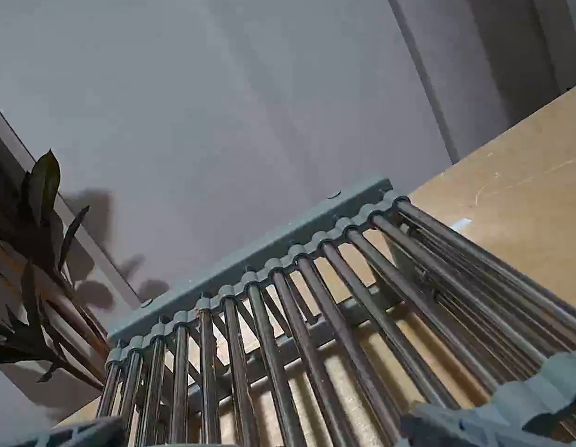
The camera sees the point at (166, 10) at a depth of 155 cm.
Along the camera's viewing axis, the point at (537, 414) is 11 cm out.
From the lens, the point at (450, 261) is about 21 cm away.
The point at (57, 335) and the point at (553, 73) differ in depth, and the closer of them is the point at (57, 335).
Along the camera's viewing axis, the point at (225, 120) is 168 cm out.
